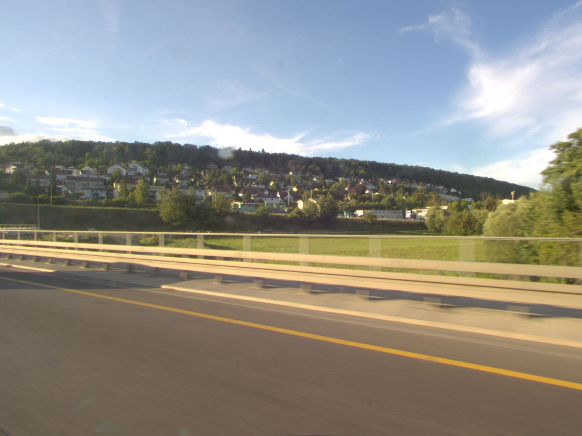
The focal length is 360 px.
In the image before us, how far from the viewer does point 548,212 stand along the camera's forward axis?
102 ft

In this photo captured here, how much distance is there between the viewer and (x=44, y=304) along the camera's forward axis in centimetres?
726

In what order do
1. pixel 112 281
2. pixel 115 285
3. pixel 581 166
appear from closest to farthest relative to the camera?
pixel 115 285 → pixel 112 281 → pixel 581 166

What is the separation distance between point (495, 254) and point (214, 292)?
146 feet

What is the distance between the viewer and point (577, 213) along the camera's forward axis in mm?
31491

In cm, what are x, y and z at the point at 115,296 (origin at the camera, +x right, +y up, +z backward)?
(-386, -167, -813)

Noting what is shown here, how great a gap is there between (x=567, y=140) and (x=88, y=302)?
1739 inches

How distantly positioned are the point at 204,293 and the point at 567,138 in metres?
42.1

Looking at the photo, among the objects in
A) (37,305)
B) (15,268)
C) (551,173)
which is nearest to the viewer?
(37,305)

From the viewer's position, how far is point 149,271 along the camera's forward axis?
37.8 feet

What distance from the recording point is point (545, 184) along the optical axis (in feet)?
127

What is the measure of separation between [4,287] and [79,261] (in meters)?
5.41

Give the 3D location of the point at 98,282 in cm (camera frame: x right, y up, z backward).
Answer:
(-532, -171, -1019)

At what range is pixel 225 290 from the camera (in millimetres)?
8310

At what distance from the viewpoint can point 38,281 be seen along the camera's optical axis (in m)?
10.4

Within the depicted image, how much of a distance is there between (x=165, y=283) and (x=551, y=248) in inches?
1569

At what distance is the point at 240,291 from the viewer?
8.16m

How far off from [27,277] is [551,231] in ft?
118

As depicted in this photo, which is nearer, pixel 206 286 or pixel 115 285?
pixel 206 286

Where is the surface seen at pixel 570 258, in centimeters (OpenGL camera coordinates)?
(2429, -336, -2950)

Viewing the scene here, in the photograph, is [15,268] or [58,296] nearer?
[58,296]

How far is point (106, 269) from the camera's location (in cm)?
1217

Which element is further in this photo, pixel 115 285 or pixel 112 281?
pixel 112 281
